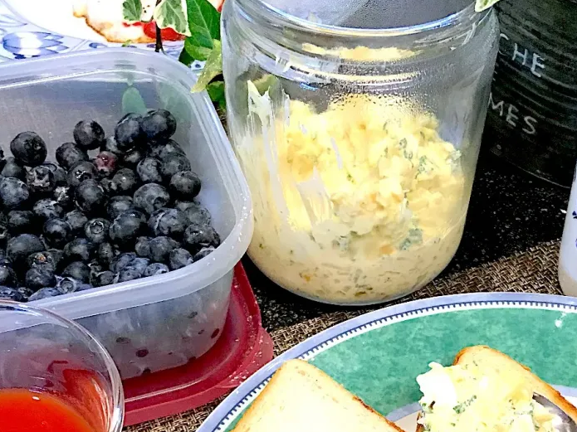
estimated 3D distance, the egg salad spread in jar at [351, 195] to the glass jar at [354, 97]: 1.3 inches.
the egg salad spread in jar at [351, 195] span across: 3.3 inches.
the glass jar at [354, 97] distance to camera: 15.3 inches.
